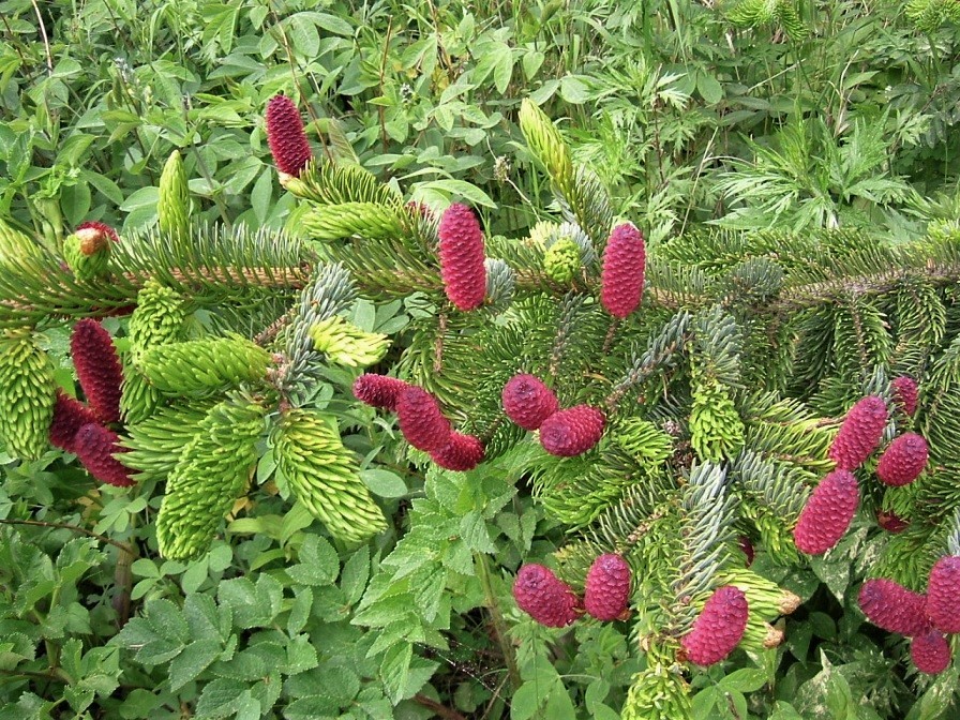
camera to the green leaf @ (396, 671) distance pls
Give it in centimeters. 63.4 cm.
